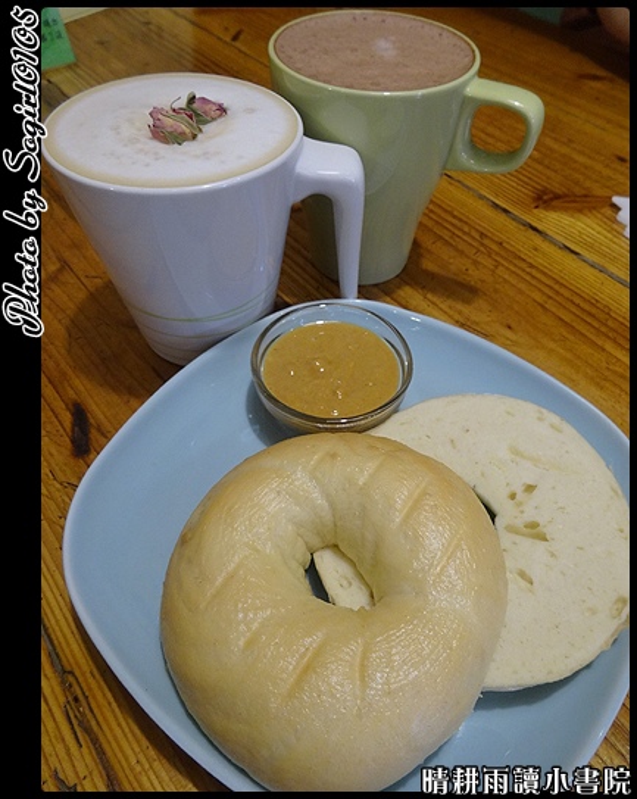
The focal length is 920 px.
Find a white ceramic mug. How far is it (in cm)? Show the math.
Position in the image: (196, 200)
Edges: (46, 139), (358, 268)
Size in the image = √((358 − 46)² + (268 − 139)²) = 338 px
Real size ≈ 12.0 cm
Distance = focal length × real size ÷ size in the image = 920 × 12.0 ÷ 338 = 32.7 cm
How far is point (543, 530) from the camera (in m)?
0.309
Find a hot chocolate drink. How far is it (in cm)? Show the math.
Position in the image: (374, 50)
Edges: (275, 44), (474, 58)
Size in the image = √((474 − 275)² + (58 − 44)²) = 199 px
Real size ≈ 8.0 cm
Distance = focal length × real size ÷ size in the image = 920 × 8.0 ÷ 199 = 37.0 cm
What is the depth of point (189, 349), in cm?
37.3
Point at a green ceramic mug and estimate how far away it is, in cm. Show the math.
Position in the image: (392, 118)
Edges: (356, 9), (403, 265)
Size in the image = √((403 − 356)² + (265 − 9)²) = 260 px
Real size ≈ 10.3 cm
Distance = focal length × real size ÷ size in the image = 920 × 10.3 ÷ 260 = 36.4 cm
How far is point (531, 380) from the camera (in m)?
0.360
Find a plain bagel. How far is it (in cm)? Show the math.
Position in the image: (317, 648)
Edges: (264, 783), (402, 445)
Size in the image = √((402 − 264)² + (783 − 445)²) = 365 px
Real size ≈ 10.8 cm
Distance = focal length × real size ÷ size in the image = 920 × 10.8 ÷ 365 = 27.2 cm
